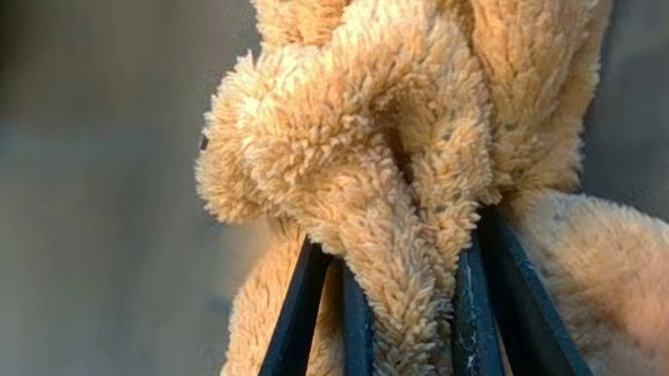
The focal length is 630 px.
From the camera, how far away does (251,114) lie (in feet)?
0.298

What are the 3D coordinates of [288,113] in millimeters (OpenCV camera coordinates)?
(-6, -10, 88)

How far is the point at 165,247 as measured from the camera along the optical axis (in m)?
0.270

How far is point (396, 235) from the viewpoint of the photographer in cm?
9.2

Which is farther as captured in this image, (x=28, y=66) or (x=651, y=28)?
(x=28, y=66)

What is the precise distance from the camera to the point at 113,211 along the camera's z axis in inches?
11.96

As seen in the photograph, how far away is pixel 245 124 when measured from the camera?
9.2cm

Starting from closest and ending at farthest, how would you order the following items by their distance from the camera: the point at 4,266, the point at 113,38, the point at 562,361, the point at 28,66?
the point at 562,361 → the point at 113,38 → the point at 28,66 → the point at 4,266

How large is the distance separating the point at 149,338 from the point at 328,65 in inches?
9.65

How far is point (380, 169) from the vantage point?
0.298 feet

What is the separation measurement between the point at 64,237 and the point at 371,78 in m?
0.319

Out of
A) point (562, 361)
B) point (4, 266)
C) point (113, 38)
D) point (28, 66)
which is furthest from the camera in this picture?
point (4, 266)

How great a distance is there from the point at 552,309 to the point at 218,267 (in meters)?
0.172

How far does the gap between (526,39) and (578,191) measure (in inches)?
1.60

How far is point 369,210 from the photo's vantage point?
9.1 centimetres

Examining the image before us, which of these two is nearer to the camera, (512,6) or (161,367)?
(512,6)

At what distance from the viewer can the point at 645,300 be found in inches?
3.99

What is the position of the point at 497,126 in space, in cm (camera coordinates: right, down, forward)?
(2.6, -1.0, 9.8)

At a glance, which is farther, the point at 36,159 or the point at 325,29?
the point at 36,159

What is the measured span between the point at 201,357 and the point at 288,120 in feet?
0.653

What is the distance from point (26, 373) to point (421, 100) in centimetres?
47.1

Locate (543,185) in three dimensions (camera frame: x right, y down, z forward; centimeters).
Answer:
(3.7, 0.0, 11.0)

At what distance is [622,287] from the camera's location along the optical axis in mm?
103
